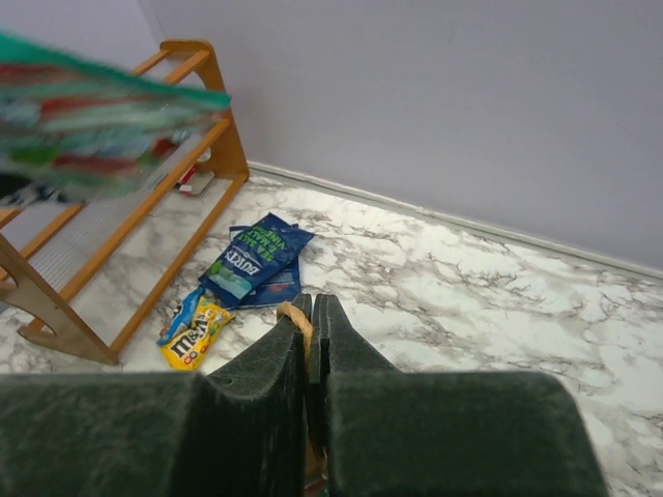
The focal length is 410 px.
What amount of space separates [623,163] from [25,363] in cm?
96.3

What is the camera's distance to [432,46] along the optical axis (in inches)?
23.54

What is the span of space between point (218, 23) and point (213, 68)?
98 millimetres

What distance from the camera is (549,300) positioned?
627mm

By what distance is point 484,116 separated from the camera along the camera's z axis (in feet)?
2.071

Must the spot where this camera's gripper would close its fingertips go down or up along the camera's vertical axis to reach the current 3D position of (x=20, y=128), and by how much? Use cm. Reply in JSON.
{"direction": "up", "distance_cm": 8.4}

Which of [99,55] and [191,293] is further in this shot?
[99,55]

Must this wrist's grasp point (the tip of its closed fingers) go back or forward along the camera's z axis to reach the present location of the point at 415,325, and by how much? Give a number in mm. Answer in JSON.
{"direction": "forward", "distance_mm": 473}

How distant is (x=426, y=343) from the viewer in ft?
1.964

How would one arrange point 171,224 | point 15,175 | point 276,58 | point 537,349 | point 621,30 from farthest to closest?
point 171,224 > point 276,58 > point 537,349 > point 621,30 > point 15,175

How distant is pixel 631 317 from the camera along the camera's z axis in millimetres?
592

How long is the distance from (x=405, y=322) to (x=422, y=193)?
0.284 m

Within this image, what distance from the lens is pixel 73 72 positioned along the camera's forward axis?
0.210 metres

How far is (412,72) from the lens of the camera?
0.641 metres

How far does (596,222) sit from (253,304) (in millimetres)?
575

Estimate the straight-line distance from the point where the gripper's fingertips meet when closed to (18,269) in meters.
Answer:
0.475

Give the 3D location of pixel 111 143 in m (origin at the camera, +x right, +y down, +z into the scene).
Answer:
(-0.139, -0.067, 0.254)

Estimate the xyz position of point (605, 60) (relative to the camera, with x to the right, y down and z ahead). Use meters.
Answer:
(0.342, -0.239, 0.506)

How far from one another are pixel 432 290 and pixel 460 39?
0.376 meters

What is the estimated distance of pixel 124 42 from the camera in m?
0.812

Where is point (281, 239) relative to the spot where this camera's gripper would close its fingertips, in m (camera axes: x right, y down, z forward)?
(-0.085, -0.037, 0.570)

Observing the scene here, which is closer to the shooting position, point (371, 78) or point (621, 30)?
point (621, 30)

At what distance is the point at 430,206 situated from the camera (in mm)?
805

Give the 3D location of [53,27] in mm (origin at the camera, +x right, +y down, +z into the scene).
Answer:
(-484, -386, 697)

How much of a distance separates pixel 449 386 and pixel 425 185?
774 mm

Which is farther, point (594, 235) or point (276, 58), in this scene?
point (276, 58)

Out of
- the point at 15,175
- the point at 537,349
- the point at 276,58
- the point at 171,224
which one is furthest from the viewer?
the point at 171,224
